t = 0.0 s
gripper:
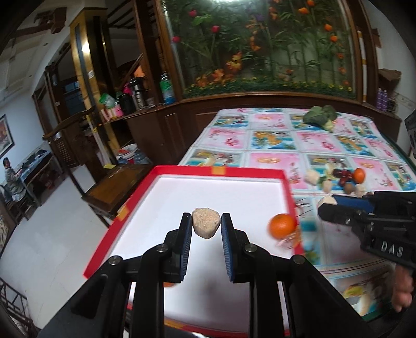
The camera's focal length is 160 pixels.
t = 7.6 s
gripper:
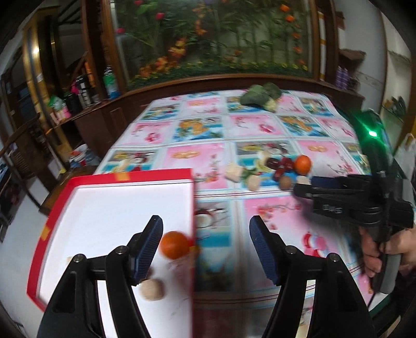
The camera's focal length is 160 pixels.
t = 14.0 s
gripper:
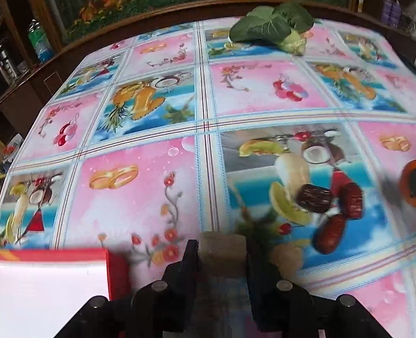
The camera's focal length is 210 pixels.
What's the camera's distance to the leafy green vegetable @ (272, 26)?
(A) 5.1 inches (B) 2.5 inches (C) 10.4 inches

(C)

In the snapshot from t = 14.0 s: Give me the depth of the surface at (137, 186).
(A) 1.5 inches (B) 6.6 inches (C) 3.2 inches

(B)

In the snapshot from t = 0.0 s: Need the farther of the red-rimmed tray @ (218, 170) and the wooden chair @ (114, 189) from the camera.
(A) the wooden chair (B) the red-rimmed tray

(A)

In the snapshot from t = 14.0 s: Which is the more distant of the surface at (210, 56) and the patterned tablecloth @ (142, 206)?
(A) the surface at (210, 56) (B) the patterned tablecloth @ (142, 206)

(A)

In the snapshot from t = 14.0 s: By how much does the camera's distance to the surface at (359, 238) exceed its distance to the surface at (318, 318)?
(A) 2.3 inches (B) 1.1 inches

(A)

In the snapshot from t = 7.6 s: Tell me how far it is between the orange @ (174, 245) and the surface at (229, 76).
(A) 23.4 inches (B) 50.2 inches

(B)

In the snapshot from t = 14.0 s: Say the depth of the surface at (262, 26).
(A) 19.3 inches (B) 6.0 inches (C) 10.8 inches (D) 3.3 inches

(C)

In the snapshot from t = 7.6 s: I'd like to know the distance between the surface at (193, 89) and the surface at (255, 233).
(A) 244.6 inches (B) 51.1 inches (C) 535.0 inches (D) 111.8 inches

(B)

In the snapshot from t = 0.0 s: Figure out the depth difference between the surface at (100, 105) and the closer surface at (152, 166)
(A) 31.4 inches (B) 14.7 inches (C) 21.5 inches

(C)

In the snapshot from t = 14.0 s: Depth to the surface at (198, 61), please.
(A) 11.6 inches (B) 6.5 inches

(A)

